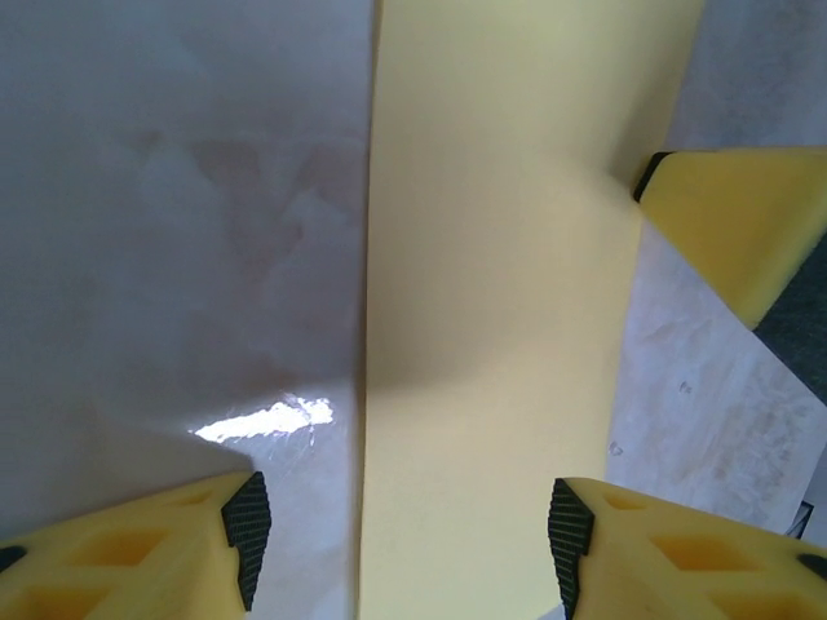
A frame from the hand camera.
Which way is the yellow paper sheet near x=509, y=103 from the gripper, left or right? right
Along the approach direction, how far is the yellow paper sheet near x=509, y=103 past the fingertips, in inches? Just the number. 1.7
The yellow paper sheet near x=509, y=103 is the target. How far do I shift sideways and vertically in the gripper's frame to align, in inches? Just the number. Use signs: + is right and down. (0.8, -2.6)
